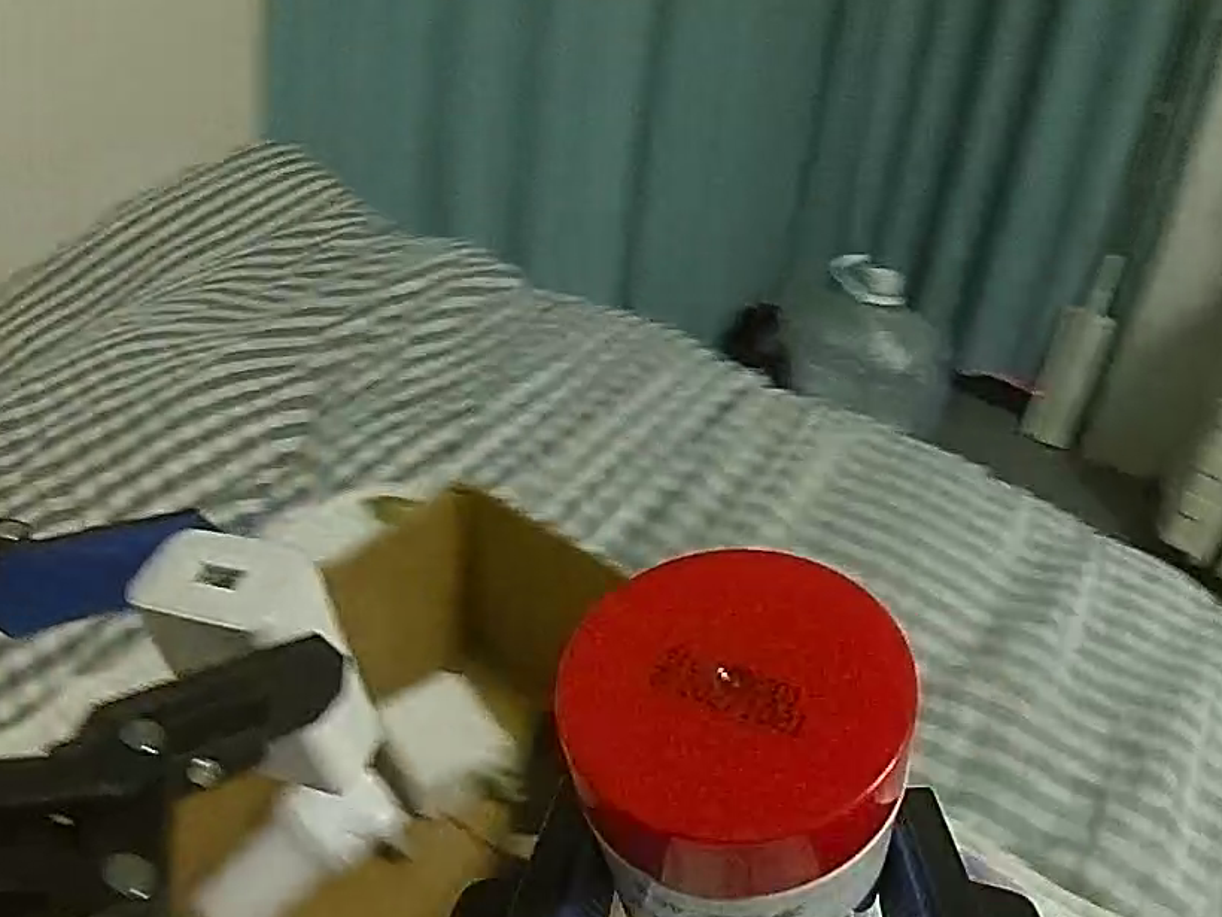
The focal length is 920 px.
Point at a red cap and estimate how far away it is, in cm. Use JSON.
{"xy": [735, 694], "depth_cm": 8.7}
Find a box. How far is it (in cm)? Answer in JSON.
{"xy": [462, 585], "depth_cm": 43.2}
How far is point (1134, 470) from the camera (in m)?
2.193
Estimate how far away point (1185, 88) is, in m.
1.702
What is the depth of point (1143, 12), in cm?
166.8
